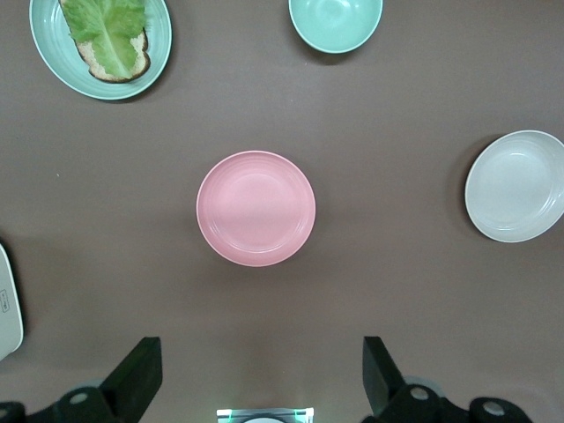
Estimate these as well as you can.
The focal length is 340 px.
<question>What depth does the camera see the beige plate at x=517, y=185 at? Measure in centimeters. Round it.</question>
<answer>roughly 60 cm</answer>
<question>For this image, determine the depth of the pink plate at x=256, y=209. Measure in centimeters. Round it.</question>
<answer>roughly 59 cm</answer>
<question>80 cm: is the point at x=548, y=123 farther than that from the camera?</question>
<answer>no</answer>
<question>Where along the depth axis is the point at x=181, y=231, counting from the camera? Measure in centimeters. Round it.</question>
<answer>roughly 59 cm</answer>
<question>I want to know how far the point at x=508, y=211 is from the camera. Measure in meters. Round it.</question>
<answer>roughly 0.61 m</answer>
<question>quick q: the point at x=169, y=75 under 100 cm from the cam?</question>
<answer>yes</answer>
